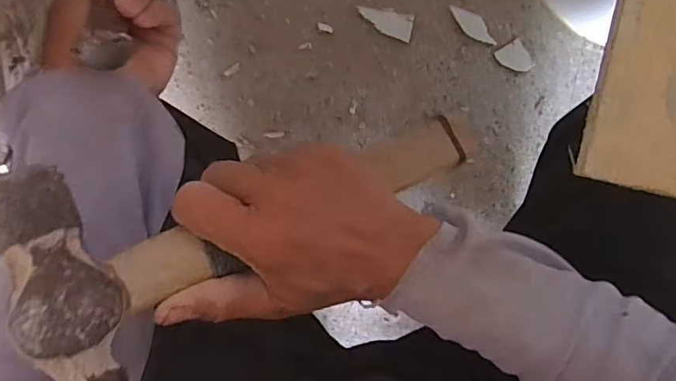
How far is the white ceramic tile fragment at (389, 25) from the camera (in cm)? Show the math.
Opposite edges: (357, 10), (413, 25)
Physical size ~ 7.4 cm
Size in the image = sqrt((413 - 357)**2 + (25 - 10)**2) = 58 px
Focal length ~ 510 px
Depth = focal length * physical size / size in the image = 510 * 7.4 / 58 = 65.1 cm
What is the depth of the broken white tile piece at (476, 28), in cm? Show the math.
Opposite edges: (449, 6), (496, 44)
Physical size ~ 7.8 cm
Size in the image = sqrt((496 - 449)**2 + (44 - 6)**2) = 60 px
Depth = focal length * physical size / size in the image = 510 * 7.8 / 60 = 66.3 cm
